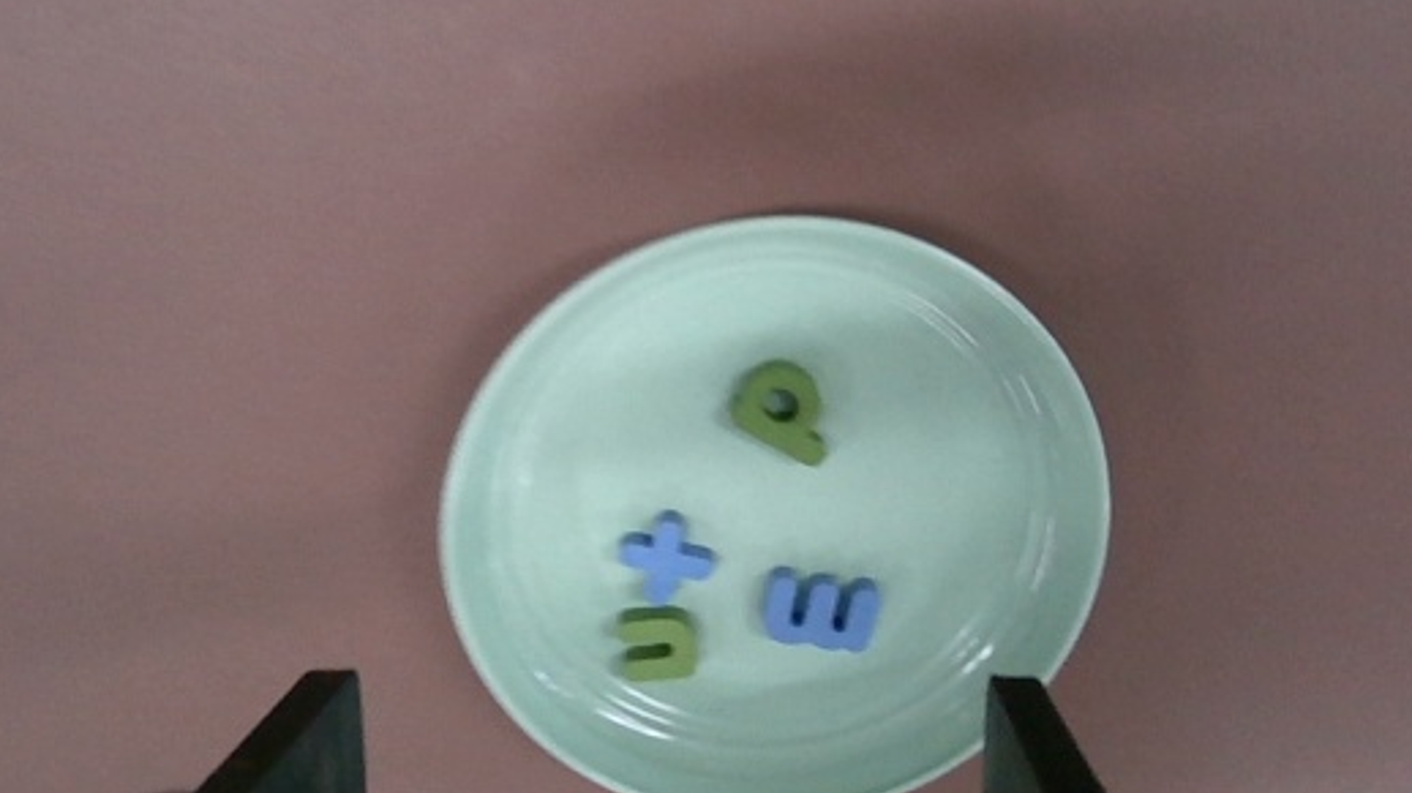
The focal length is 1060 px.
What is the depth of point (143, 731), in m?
0.348
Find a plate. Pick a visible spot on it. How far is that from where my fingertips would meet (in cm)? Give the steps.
Where the fingertips would meet: pixel (672, 735), depth: about 16.4 cm
Plate: pixel (958, 486), depth: about 33.9 cm
Ahead = object depth - fingertip depth = 33.9 - 16.4 = 17.5 cm
Right of the fingertips: about 8.1 cm
Down from the fingertips: about -1.4 cm
Total distance = sqrt(ahead^2 + right^2 + down^2) = sqrt(17.5^2 + 8.1^2 + (-1.4)^2) = 19.3 cm
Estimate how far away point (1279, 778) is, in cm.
38.8
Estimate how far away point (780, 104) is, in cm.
30.5
